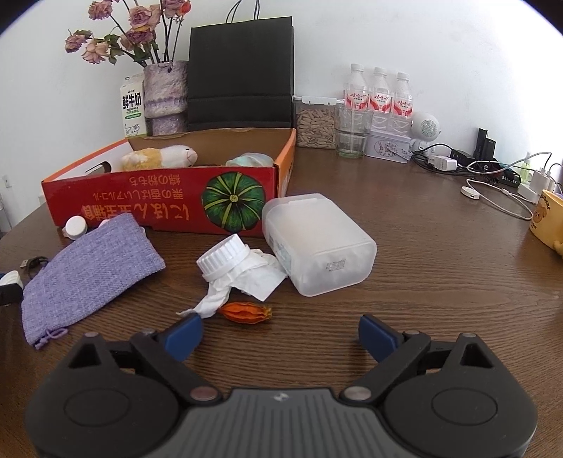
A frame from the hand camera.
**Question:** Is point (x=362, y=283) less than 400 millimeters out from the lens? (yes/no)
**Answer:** yes

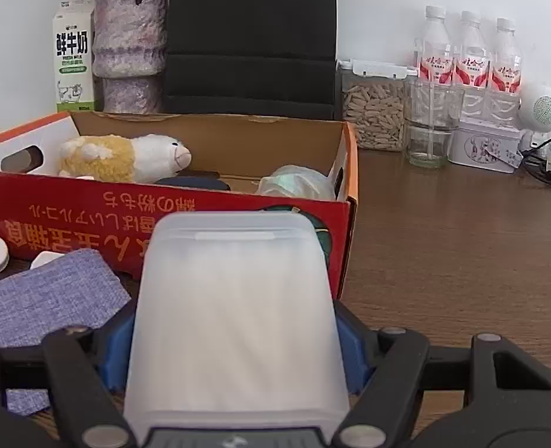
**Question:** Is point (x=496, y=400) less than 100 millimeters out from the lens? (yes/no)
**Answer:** yes

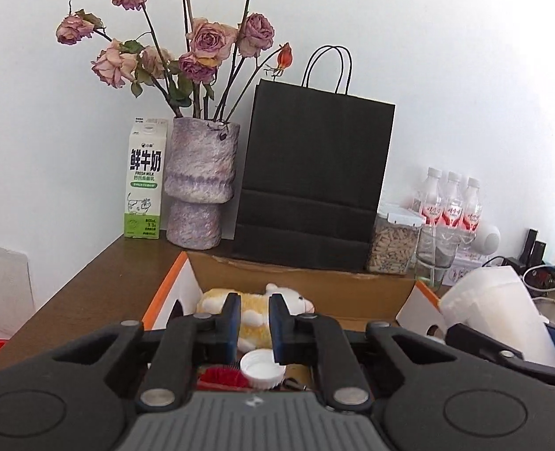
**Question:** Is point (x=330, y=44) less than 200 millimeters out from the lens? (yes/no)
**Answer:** no

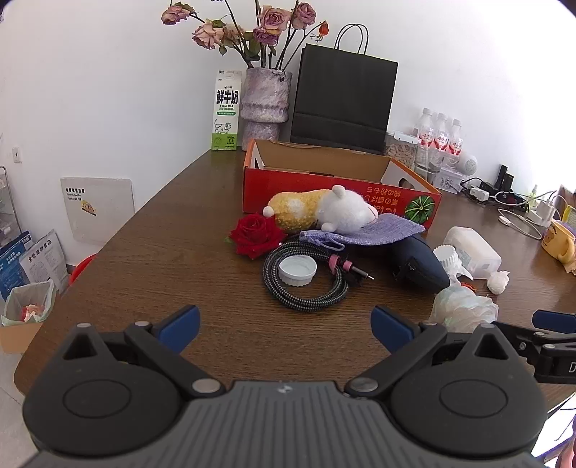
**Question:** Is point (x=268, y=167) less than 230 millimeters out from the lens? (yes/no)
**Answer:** no

